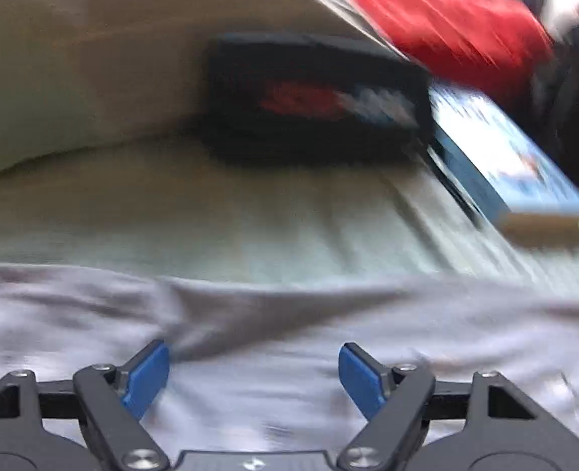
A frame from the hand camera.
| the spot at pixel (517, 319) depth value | 223 mm |
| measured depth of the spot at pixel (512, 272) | 260 mm |
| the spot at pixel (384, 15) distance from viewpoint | 505 mm |
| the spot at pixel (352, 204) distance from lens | 265 mm |
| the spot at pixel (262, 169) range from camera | 270 mm |
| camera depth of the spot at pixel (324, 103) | 262 mm |
